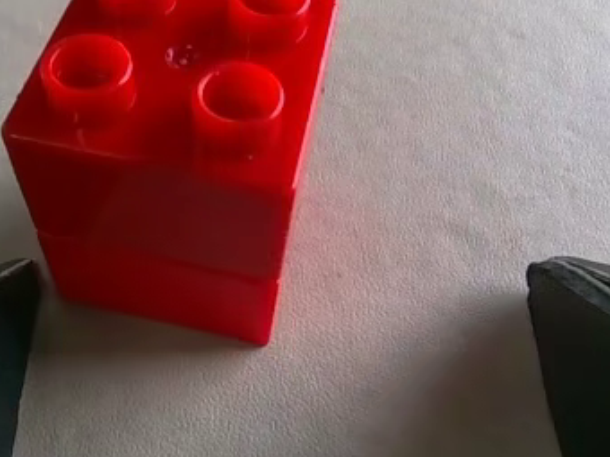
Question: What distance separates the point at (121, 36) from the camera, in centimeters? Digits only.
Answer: 8.1

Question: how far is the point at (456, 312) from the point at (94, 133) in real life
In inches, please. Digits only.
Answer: 2.3

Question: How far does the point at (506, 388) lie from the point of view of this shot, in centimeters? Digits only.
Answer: 10.0

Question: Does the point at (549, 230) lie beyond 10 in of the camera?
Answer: no

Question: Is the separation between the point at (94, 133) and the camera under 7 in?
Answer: yes

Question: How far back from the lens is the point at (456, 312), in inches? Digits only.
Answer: 4.1

